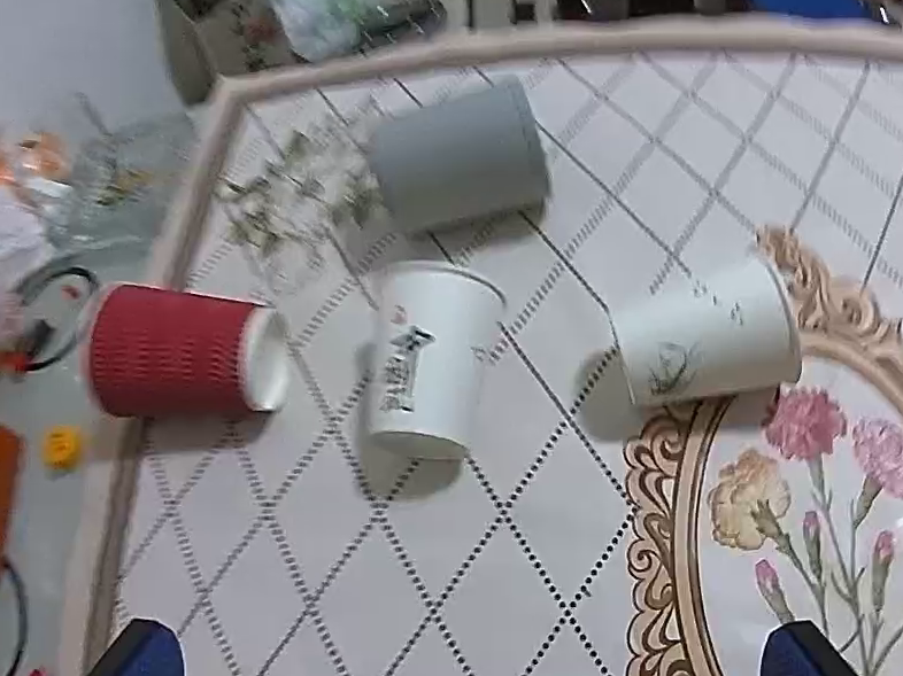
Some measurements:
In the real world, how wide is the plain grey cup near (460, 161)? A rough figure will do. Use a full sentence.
A grasp on the plain grey cup near (460, 161) requires a jaw opening of about 10 cm.
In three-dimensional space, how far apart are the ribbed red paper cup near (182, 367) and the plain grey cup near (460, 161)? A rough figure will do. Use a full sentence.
The direct distance between the ribbed red paper cup near (182, 367) and the plain grey cup near (460, 161) works out to 20 cm.
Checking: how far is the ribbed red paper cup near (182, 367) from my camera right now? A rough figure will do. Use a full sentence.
Looking through the camera, the ribbed red paper cup near (182, 367) is about 37 cm away.
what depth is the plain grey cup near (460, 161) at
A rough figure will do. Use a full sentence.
The plain grey cup near (460, 161) appears at a camera distance of 39 cm.
